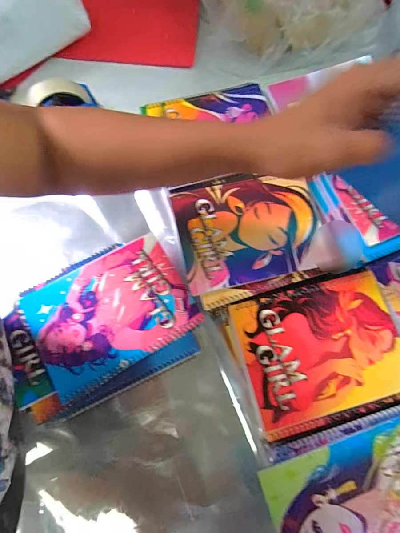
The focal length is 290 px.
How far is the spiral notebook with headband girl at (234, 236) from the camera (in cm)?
39.1
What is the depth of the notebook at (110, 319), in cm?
37.5
